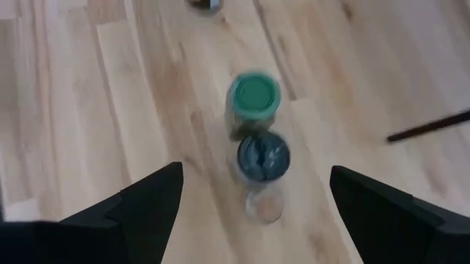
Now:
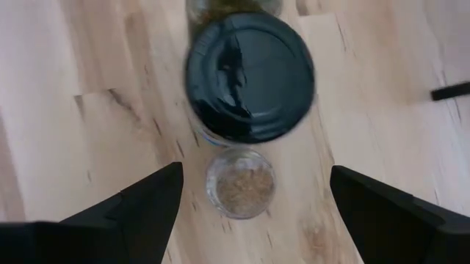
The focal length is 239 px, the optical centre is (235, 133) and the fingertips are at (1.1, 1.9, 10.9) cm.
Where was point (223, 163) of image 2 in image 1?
[254, 193]
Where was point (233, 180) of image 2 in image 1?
[259, 200]
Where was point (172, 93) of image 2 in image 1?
[219, 155]
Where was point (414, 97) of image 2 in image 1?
[375, 142]
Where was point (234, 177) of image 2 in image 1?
[260, 199]
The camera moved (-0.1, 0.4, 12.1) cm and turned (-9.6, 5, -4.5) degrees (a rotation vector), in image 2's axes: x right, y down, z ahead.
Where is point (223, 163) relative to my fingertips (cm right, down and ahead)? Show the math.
Same point in image 1: (254, 193)
Lens distortion: small
With the camera's turn undone = (254, 193) rotated by (9.6, -5, 4.5) degrees = (230, 152)
Disparity in y = 152 - 163 = -11 px
Pixels from centre = 152 - 133 = 19 px
Depth = (focal length × move down - pixels from centre × move ahead) / disparity = (239 × 0.4 - 19 × 12.1) / (-11) = (95.6 - 229.9) / (-11) = -134.3 / (-11) = 12.2 cm
Right of the camera = (x - centre x) × depth / focal length = (223 - 235) × 12.2 / 239 = -0.6 cm
Down from the camera = (y - centre y) × depth / focal length = (163 - 133) × 12.2 / 239 = 1.5 cm
From the fingertips = (right, down, depth) - fingertips = (-0.6, 1.5, 12.2) - (1.1, 1.9, 10.9) = (-1.7, -0.4, 1.3) cm
Between the fingers? maybe
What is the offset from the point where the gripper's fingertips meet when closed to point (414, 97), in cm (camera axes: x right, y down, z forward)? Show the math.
Same point in image 1: (375, 142)
Lens distortion: small
With the camera's turn undone = (375, 142) rotated by (9.6, -5, 4.5) degrees = (349, 112)
Disparity in x = 349 - 414 = -65 px
Pixels from centre = 349 - 235 = 114 px
Depth = (focal length × move right - pixels from centre × move ahead) / disparity = (239 × (-0.1) - 114 × 12.1) / (-65) = (-23.9 - 1379.4) / (-65) = -1403.3 / (-65) = 21.6 cm
Right of the camera ≈ 16.4 cm
Down from the camera ≈ -3.2 cm
From the fingertips = (right, down, depth) - fingertips = (16.4, -3.2, 21.6) - (1.1, 1.9, 10.9) = (15.3, -5.1, 10.7) cm
Between the fingers? no
